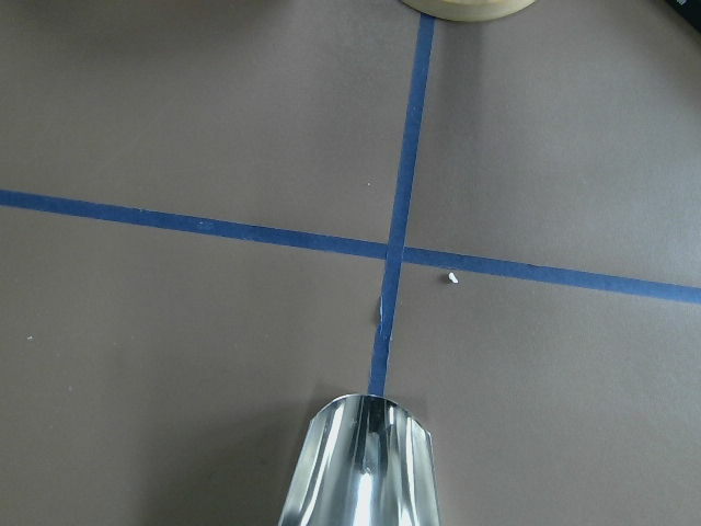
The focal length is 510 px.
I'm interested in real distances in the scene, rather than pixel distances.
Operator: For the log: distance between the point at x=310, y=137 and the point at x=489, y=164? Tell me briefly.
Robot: It's about 11.5cm.
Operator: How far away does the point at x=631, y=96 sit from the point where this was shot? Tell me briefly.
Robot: 33.0cm.
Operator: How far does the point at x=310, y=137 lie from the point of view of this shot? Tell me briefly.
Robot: That's 32.2cm.
